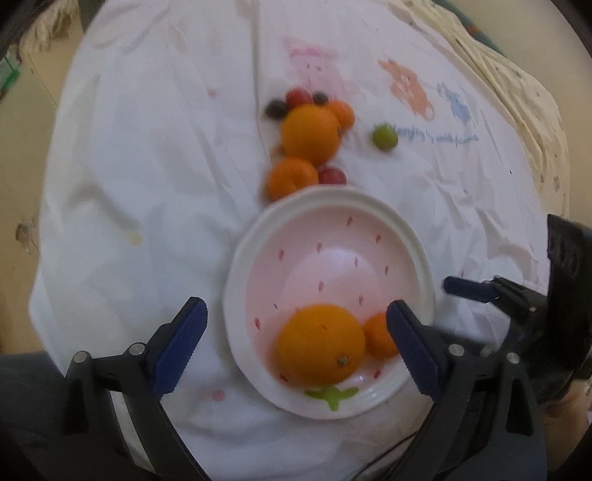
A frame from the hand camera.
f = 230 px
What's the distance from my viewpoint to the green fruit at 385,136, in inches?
9.5 inches

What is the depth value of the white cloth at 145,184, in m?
0.148 meters

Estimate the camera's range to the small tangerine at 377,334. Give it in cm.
17.4 centimeters

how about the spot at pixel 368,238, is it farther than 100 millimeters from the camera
Yes

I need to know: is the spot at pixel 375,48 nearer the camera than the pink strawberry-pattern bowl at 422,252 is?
No

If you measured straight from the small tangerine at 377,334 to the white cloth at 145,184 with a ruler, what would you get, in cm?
22.3 centimeters

